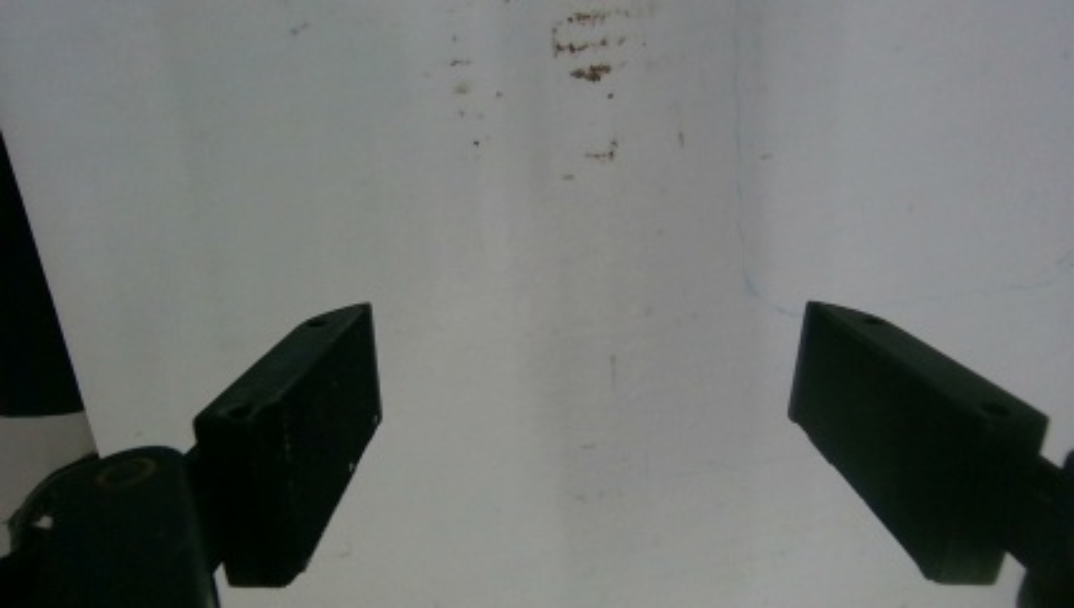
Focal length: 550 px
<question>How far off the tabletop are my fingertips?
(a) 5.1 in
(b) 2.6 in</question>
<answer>(a) 5.1 in</answer>
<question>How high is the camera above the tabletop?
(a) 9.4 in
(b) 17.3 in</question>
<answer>(a) 9.4 in</answer>
